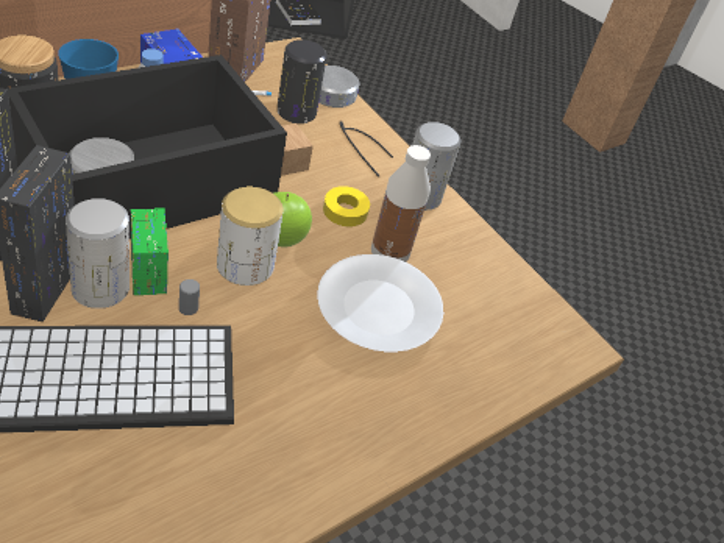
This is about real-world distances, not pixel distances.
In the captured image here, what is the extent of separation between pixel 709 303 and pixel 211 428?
1.79 metres

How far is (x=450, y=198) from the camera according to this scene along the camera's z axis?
48.40 inches

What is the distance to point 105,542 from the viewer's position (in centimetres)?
78.3

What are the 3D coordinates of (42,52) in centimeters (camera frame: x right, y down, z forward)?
(-43.2, -29.8, 108.5)

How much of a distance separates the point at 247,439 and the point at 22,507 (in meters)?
0.22

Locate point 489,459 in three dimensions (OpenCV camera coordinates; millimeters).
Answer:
(280, 408, 1769)

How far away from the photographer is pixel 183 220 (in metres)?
1.08

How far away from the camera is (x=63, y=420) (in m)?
0.84

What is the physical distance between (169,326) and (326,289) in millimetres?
202

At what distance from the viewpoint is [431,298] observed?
1.06 metres

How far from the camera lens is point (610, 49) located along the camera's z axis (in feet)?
8.24

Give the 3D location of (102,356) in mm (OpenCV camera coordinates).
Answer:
(-285, 92, 906)

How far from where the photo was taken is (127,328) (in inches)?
36.91

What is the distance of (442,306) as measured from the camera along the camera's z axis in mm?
1045

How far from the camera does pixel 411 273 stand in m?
1.08
